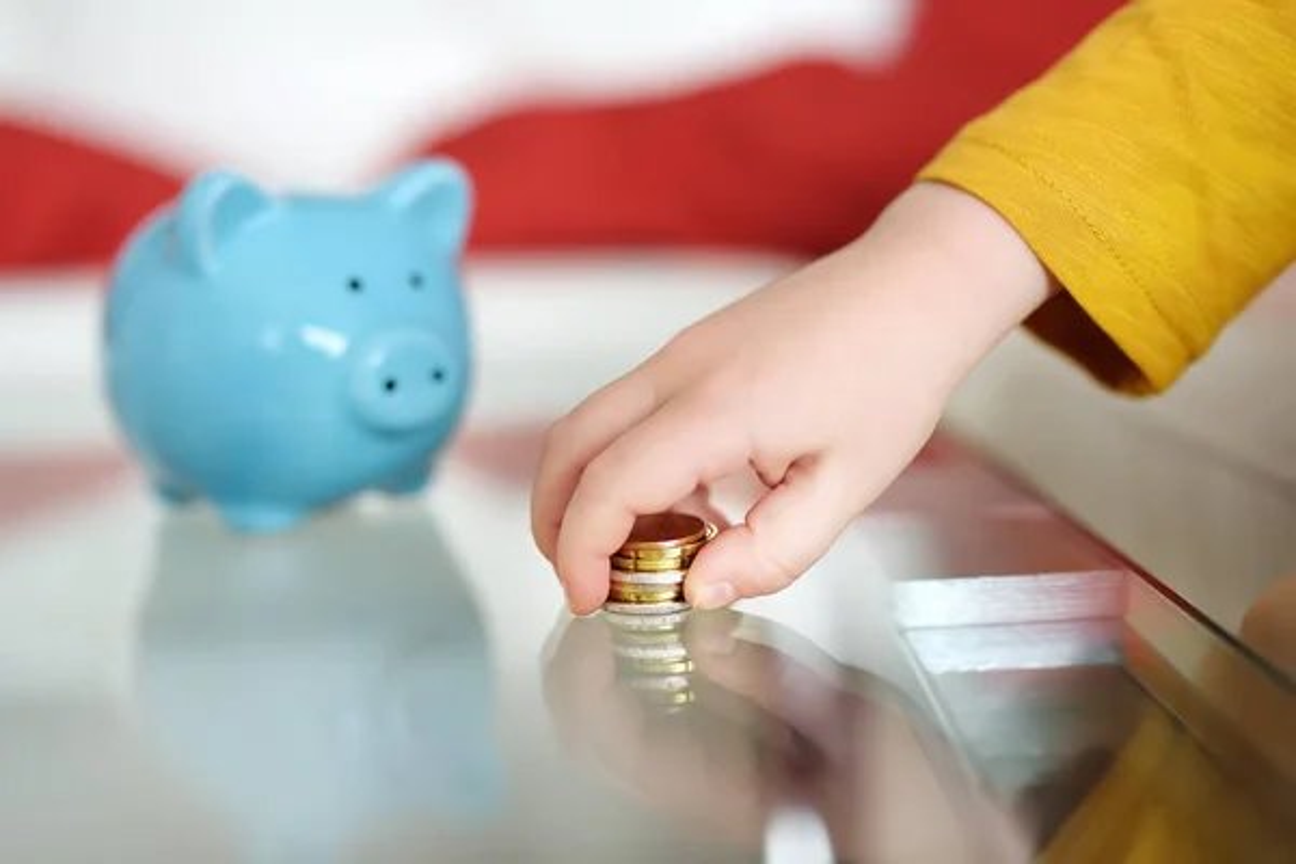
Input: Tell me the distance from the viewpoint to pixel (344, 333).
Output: About 69.1 centimeters
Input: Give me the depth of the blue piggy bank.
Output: About 68.9 centimeters
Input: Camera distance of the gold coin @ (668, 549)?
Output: About 57.7 centimeters
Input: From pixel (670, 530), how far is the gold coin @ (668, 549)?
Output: About 1.0 centimeters
